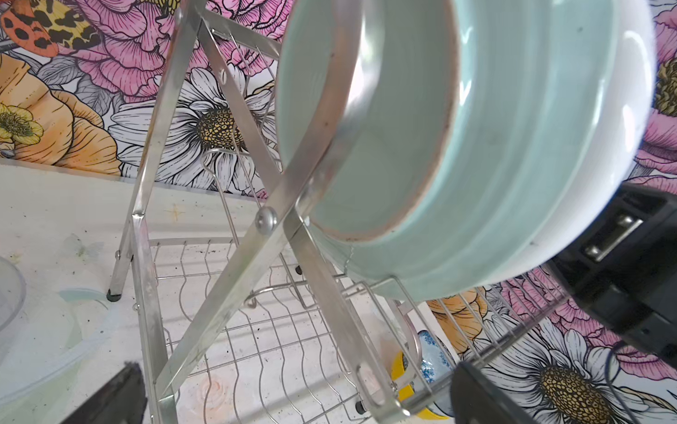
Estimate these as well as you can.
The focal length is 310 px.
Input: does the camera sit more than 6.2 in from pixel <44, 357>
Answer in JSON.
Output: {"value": true}
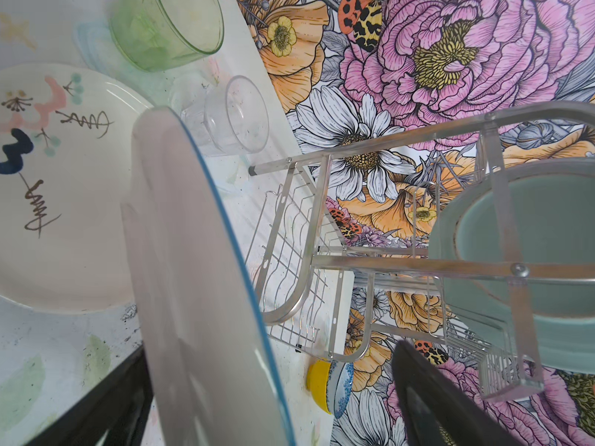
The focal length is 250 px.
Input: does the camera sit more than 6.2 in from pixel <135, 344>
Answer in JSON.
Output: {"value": true}
